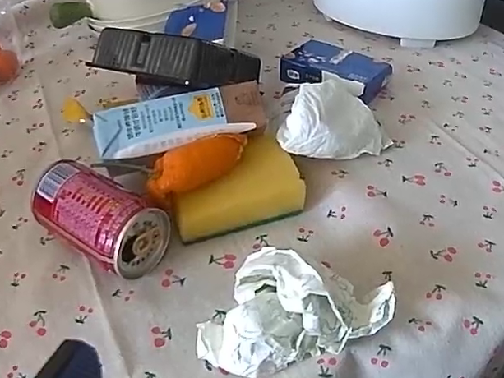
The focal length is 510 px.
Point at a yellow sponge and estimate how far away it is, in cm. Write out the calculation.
Position in the image: (266, 188)
Edge pixels: (172, 203), (296, 168)
Size in the image = √((296 − 172)² + (203 − 168)²) = 129 px
Real size ≈ 8.5 cm
Distance from the camera = focal length × real size ÷ size in the image = 510 × 8.5 ÷ 129 = 33.6 cm
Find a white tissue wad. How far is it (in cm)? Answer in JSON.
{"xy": [293, 311], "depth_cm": 23.8}
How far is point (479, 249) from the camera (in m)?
0.32
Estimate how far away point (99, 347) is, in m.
0.26
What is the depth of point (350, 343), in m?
0.26
